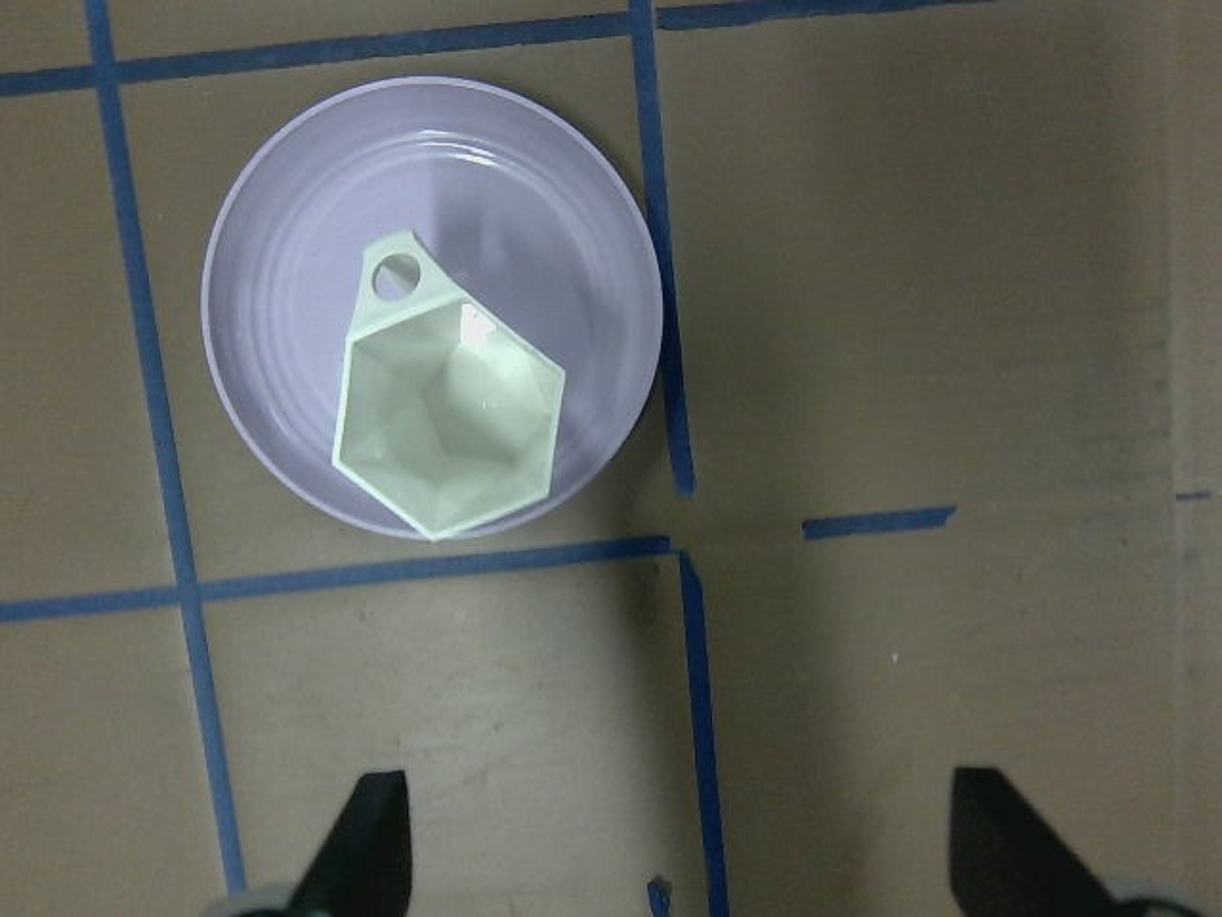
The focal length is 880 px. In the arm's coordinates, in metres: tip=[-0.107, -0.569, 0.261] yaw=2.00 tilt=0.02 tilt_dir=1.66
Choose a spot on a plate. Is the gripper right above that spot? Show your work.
Plate: pixel (520, 209)
Going straight down, the gripper lands at: (630, 519)
Offset right in the image ≈ -0.050 m
Offset up in the image ≈ 0.144 m
Image right, in the arm's axes = (cos(yaw), sin(yaw)) = (cos(2.00), sin(2.00)) = (-0.416, 0.909)
Image up, in the arm's axes = (-sin(yaw), cos(yaw)) = (-0.909, -0.416)
Move = offset right · image right + offset up · image up = -0.050 · (-0.416, 0.909) + 0.144 · (-0.909, -0.416) = (-0.110, -0.105) m
Target = tip + move = (-0.107, -0.569) + (-0.110, -0.105) = (-0.217, -0.674) m
Length of the move = √((-0.110)² + (-0.105)²) = 0.152 m
Lined up (within 0.02 m)? 0.152 ≥ 0.02, so no
